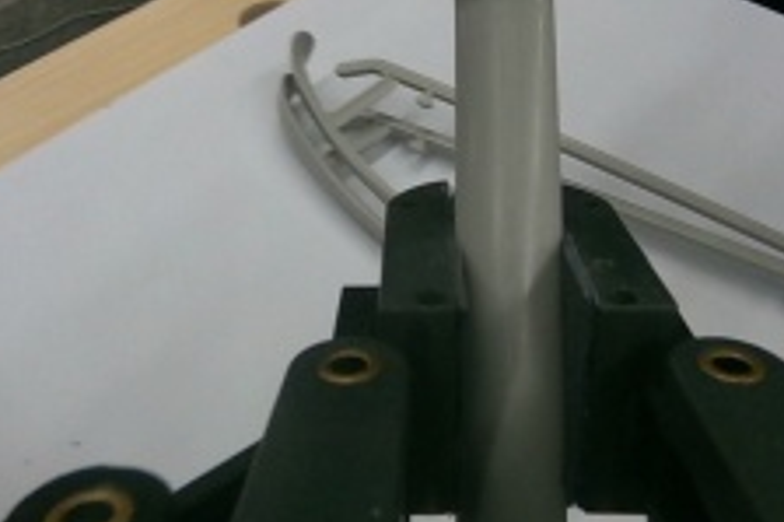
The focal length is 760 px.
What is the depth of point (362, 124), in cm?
46.1
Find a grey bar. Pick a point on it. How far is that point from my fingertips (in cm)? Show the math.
Where the fingertips would meet: pixel (495, 243), depth ≈ 11.4 cm
Grey bar: pixel (505, 208), depth ≈ 9.3 cm
Ahead = object depth − fingertip depth = 9.3 − 11.4 = -2.1 cm
Right of the fingertips ≈ 0.0 cm
Down from the fingertips ≈ -0.6 cm
Distance = √(ahead² + right² + down²) = √((-2.1)² + 0.0² + (-0.6)²) = 2.2 cm
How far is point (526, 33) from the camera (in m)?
0.097
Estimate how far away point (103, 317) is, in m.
0.370
